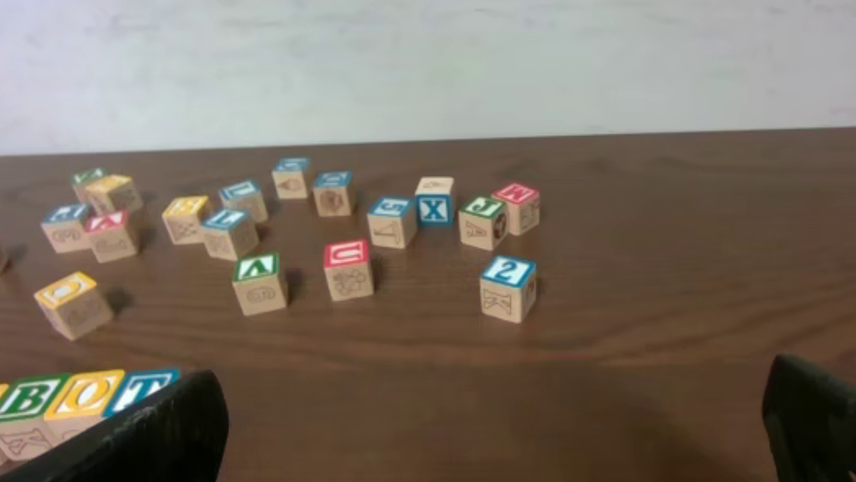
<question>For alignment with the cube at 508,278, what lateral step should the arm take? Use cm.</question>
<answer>For the cube at 508,278: 1.5 cm to the right.</answer>
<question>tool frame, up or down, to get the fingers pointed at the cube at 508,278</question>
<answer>In gripper coordinates, pointing straight at the cube at 508,278 requires the gripper to move down.</answer>
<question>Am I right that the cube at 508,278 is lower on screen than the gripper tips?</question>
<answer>No.</answer>
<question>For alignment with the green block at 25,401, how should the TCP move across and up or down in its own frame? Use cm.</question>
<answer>The alignment correction needed for the green block at 25,401 in the tool frame is 24.1 cm to the left and 13.0 cm down.</answer>
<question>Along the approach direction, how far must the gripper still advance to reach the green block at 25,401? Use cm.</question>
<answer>Still 13.8 cm.</answer>
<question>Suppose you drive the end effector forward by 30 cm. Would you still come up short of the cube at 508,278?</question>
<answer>no</answer>
